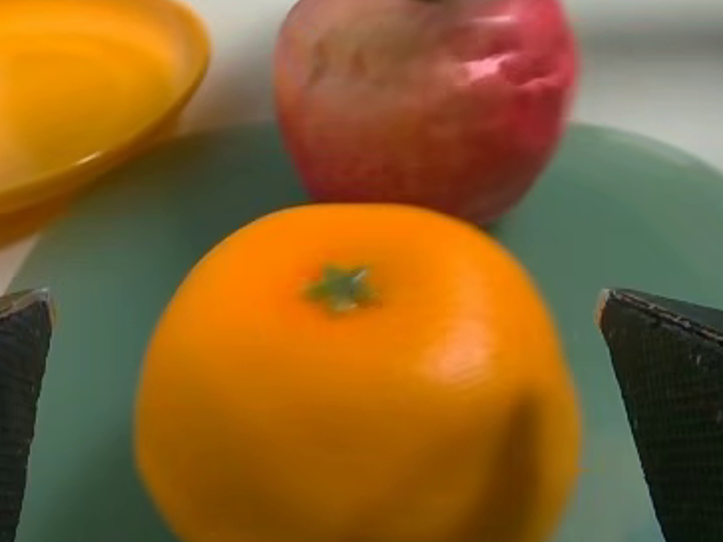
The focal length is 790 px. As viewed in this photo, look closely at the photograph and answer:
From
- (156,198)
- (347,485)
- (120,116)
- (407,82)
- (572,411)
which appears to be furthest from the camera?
(120,116)

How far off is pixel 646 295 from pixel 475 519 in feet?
0.13

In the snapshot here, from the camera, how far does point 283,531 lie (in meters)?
0.11

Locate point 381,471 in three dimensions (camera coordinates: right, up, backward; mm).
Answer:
(2, -27, -109)

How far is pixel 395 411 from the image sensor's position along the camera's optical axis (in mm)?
110

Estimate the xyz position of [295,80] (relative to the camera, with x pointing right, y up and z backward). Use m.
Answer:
(-0.017, 0.048, -0.195)

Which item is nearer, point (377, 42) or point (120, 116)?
point (377, 42)

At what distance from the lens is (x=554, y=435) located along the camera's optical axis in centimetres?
12.3

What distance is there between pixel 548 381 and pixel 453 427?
0.02m

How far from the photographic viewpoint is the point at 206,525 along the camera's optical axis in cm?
11.7

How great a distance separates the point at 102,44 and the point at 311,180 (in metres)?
0.18

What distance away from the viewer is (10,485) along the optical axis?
0.08 metres

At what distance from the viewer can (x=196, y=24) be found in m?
0.31

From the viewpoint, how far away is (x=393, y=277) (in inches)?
4.87

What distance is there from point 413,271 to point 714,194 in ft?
0.47

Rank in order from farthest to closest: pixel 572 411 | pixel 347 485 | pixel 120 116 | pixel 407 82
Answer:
1. pixel 120 116
2. pixel 407 82
3. pixel 572 411
4. pixel 347 485

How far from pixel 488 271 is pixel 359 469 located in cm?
4.0

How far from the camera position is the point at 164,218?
0.23 meters

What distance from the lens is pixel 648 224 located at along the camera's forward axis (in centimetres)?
22.1

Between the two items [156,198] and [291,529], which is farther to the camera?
[156,198]

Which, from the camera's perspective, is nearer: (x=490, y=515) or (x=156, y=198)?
(x=490, y=515)

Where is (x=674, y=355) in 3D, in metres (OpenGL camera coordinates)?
(0.033, -0.009, -0.088)

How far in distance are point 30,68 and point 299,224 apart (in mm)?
242
